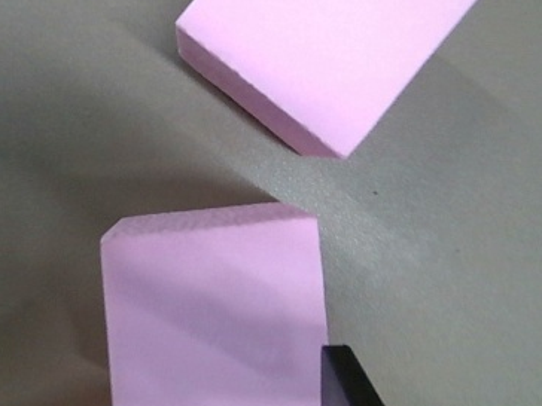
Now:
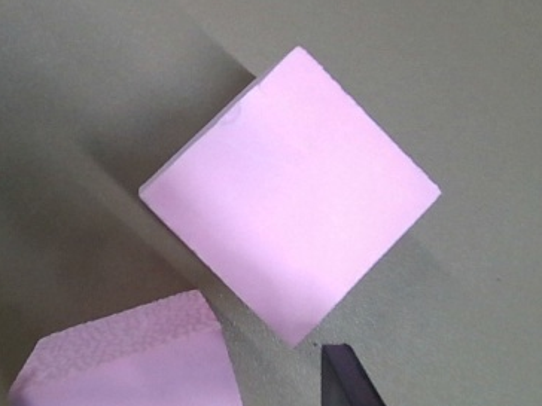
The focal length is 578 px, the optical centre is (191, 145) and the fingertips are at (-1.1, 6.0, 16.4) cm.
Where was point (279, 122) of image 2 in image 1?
out of view
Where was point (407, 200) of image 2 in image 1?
out of view
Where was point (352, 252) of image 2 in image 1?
[397, 55]
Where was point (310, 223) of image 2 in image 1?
[351, 31]
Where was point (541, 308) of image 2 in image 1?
out of view
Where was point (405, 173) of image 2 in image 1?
out of view
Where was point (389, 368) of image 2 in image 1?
[453, 211]
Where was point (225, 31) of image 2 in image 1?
out of view
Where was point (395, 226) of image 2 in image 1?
[440, 25]
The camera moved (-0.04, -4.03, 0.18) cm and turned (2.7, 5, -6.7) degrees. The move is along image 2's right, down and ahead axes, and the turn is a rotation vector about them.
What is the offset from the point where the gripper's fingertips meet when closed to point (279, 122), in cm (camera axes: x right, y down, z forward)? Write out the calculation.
Same point in image 1: out of view, so can't triangulate
Estimated depth ≈ 15.8 cm
Right of the camera = (x - centre x) * depth / focal length = (279 - 191) * 15.8 / 578 = 2.4 cm
Down from the camera = (y - centre y) * depth / focal length = (122 - 145) * 15.8 / 578 = -0.6 cm
From the fingertips = (right, down, depth) - fingertips = (2.4, -0.6, 15.8) - (-1.1, 6.0, 16.4) = (3.5, -6.6, -0.6) cm
Between the fingers? no
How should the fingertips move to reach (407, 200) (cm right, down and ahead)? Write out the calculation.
Same point in image 1: out of view, so can't triangulate
Estimated depth ≈ 16.0 cm
Right of the camera = (x - centre x) * depth / focal length = (407 - 191) * 16.0 / 578 = 6.0 cm
Down from the camera = (y - centre y) * depth / focal length = (200 - 145) * 16.0 / 578 = 1.5 cm
From the fingertips = (right, down, depth) - fingertips = (6.0, 1.5, 16.0) - (-1.1, 6.0, 16.4) = (7.1, -4.5, -0.4) cm
Between the fingers? no
